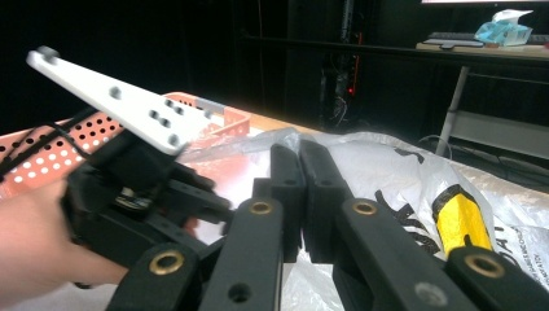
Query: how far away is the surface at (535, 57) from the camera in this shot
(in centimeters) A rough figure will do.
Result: 77 centimeters.
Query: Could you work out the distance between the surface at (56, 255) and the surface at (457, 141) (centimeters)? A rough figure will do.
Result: 186 centimeters.
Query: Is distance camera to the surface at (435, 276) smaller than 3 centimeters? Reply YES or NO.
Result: NO.
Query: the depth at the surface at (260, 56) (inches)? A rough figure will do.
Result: 54 inches.
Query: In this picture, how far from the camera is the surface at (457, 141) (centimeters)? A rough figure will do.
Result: 159 centimeters.
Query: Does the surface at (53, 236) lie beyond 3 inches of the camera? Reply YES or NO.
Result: YES.
